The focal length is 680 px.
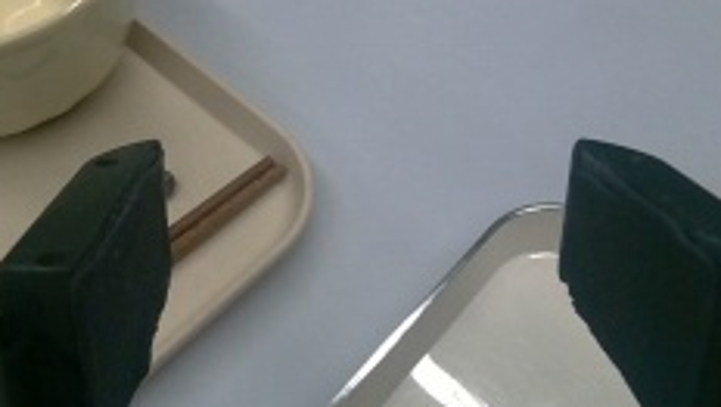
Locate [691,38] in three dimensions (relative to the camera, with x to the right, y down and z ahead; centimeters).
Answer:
(14.8, -7.4, 30.8)

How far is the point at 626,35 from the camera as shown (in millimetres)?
304

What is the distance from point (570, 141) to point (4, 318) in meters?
0.234

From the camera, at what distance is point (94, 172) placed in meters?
0.086

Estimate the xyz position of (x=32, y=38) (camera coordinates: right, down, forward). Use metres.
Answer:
(-0.090, -0.045, 0.176)

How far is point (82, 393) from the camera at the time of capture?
0.222ft

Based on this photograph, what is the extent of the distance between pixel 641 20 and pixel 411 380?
20.5cm

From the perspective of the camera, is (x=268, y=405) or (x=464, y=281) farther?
(x=464, y=281)

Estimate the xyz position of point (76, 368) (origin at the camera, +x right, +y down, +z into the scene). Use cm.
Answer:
(-2.8, 1.6, 6.7)

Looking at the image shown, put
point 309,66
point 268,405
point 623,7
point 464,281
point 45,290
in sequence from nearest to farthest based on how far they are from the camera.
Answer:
1. point 45,290
2. point 268,405
3. point 464,281
4. point 309,66
5. point 623,7

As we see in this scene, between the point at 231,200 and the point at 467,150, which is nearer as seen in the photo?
the point at 231,200

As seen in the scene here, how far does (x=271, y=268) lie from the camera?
22.0 cm

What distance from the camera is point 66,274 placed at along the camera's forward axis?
6.5 centimetres

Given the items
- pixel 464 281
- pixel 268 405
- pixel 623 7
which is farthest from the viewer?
pixel 623 7

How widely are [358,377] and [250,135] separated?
9.4cm

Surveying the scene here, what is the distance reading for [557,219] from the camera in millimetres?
238

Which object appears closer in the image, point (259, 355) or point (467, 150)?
point (259, 355)

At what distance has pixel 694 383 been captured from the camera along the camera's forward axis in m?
0.075

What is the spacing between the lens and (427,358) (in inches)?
8.36

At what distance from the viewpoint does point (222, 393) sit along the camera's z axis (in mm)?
197

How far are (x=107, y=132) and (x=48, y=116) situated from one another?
0.087 ft

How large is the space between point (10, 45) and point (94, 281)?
0.443 feet

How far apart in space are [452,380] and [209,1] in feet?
0.606
